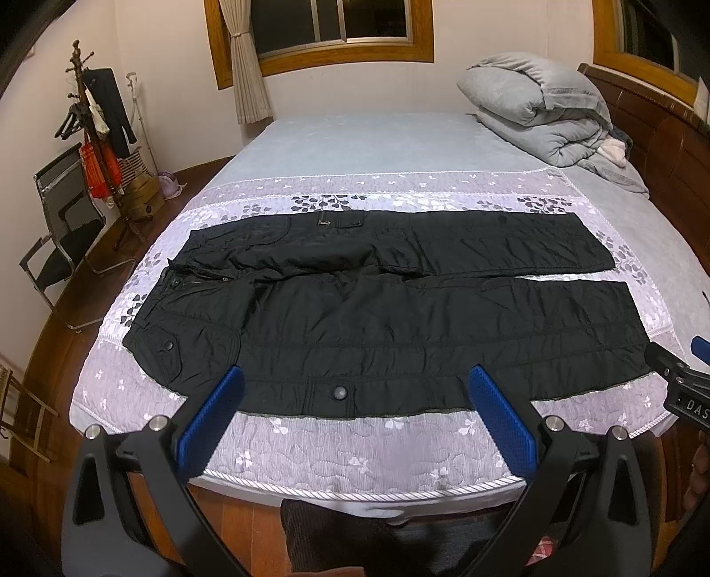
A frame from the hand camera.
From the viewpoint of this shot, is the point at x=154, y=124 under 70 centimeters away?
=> no
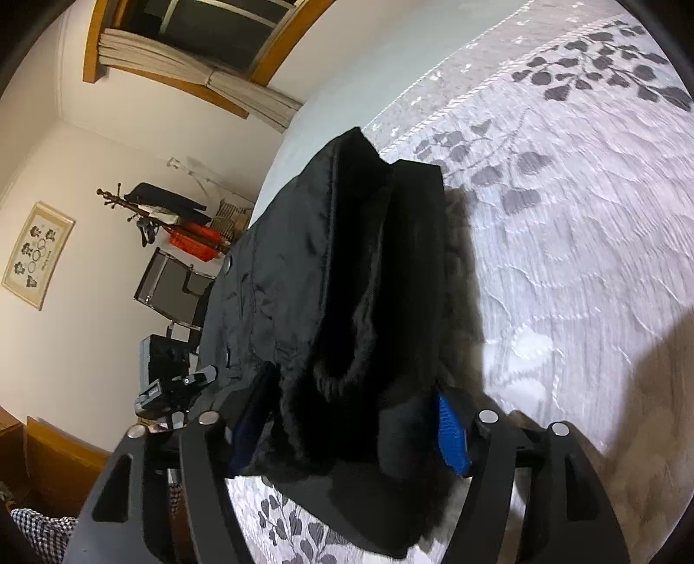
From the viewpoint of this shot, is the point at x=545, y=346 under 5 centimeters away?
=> no
